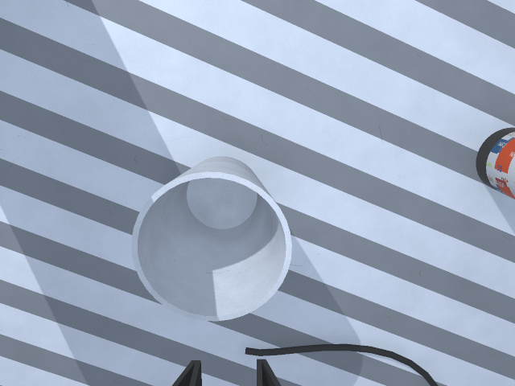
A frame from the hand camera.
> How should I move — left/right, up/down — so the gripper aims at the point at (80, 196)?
117 millimetres to the left, then 17 millimetres up.
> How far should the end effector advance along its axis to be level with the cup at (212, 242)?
About 161 millimetres.
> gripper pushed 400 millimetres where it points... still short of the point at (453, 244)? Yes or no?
No.
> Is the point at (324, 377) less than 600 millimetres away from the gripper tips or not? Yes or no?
Yes.
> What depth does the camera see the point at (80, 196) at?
About 334 millimetres.
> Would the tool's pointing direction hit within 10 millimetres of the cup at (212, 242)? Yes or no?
No.
